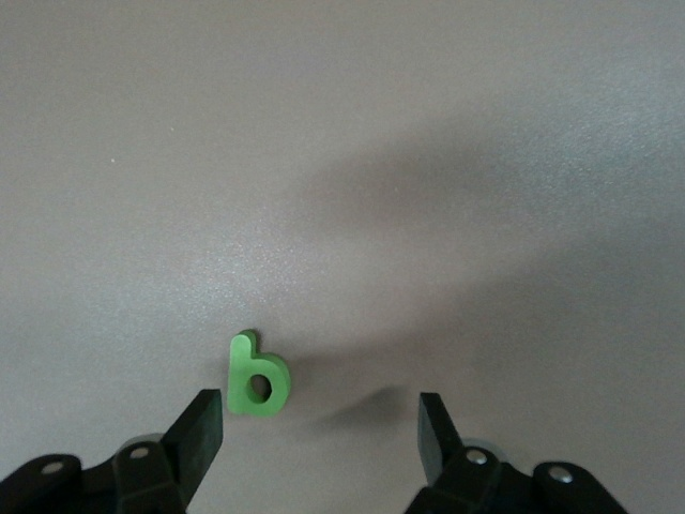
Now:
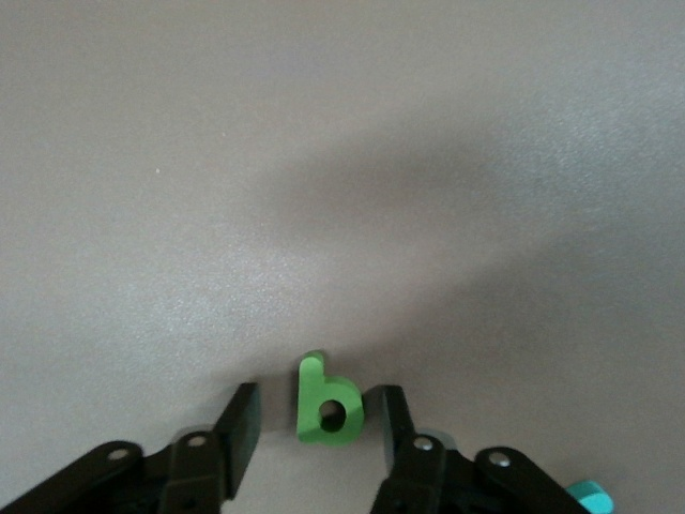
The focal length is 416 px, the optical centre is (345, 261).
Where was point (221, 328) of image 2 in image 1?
[165, 305]
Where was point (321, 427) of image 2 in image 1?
[248, 398]
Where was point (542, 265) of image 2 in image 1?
[457, 260]
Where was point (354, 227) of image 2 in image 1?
[287, 218]
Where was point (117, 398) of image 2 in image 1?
[72, 364]
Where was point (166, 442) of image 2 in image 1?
[114, 406]
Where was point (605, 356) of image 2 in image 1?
[513, 347]
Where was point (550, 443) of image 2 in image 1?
[460, 425]
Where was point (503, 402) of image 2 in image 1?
[418, 385]
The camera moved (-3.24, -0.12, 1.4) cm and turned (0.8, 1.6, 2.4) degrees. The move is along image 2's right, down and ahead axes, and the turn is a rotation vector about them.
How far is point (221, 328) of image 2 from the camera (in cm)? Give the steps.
Match in image 1: (165, 305)
Lens distortion: small
Without the rotation = (165, 305) rotated by (-0.8, -1.6, -2.4) degrees = (153, 319)
Shift in x = 153 - 221 = -68 px
Pixels from centre = 153 - 345 = -192 px
Depth = (focal length * move right - pixels from centre * move ahead) / shift = (416 * (-3.24) - (-192) * 1.4) / (-68) = (-1347.84 - (-268.8)) / (-68) = -1079.04 / (-68) = 15.9 cm
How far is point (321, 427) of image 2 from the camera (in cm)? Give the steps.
Match in image 1: (248, 398)
Lens distortion: small
Without the rotation = (248, 398) rotated by (-0.8, -1.6, -2.4) degrees = (241, 410)
Shift in x = 241 - 321 = -80 px
Pixels from centre = 241 - 345 = -104 px
Depth = (focal length * move right - pixels from centre * move ahead) / shift = (416 * (-3.24) - (-104) * 1.4) / (-80) = (-1347.84 - (-145.6)) / (-80) = -1202.24 / (-80) = 15.0 cm
